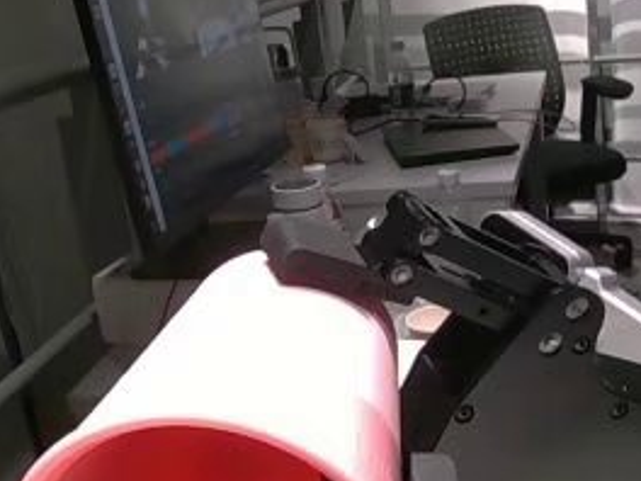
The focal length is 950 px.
Query: Quick one: depth of the surface at [241, 287] in centimeters? Round it.
Result: Roughly 20 centimeters.
Query: Quick one: depth of the surface at [564, 363] in centimeters? Round it.
Result: Roughly 22 centimeters.
Query: Quick one: depth of the surface at [411, 241] in centimeters? Round it.
Result: Roughly 21 centimeters.
